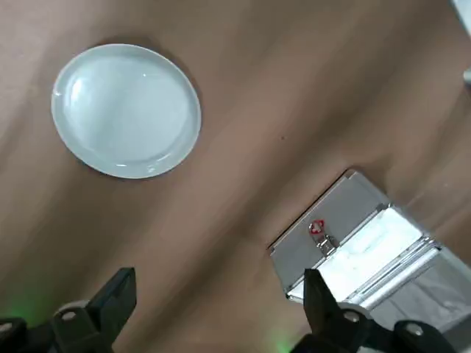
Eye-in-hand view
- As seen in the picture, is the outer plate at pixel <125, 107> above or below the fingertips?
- above
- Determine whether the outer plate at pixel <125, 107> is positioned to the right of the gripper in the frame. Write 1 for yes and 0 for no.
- 0
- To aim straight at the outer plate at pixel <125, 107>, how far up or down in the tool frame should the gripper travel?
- 4.7 inches up
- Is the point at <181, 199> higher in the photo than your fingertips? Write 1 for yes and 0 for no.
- 1
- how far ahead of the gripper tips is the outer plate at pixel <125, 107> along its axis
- roughly 9.5 inches
